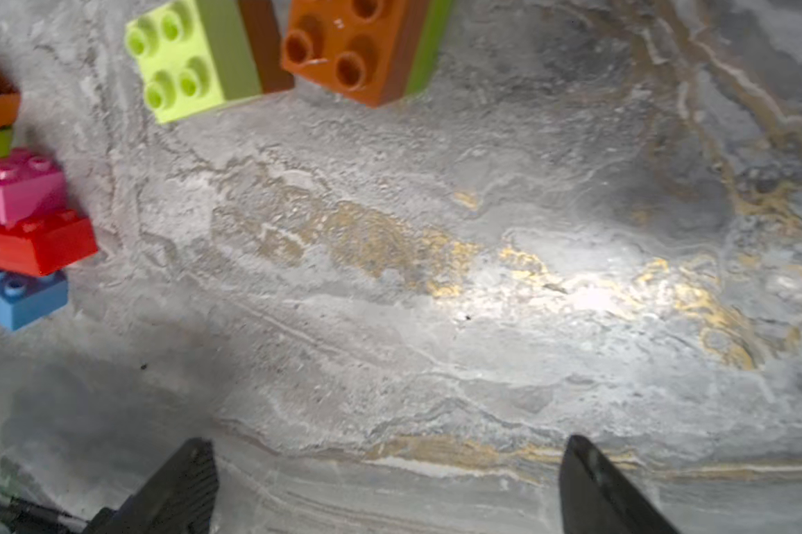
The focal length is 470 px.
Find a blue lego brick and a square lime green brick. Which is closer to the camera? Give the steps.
Blue lego brick: at (14, 297), depth ≈ 25.5 cm
Square lime green brick: at (185, 43), depth ≈ 14.3 cm
Compare the depths: 14.3 < 25.5
Closer: square lime green brick
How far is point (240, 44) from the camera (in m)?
0.152
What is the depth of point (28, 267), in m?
0.232
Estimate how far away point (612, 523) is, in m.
0.074
